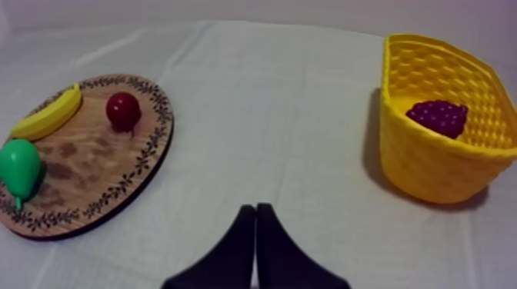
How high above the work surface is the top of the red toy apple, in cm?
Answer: It reaches 4.3 centimetres.
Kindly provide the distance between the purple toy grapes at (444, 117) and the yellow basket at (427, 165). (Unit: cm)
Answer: The distance is about 11.0 centimetres.
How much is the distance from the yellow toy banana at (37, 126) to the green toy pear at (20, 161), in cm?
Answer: ~9.8 centimetres
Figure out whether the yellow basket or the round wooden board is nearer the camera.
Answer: The yellow basket, it seems.
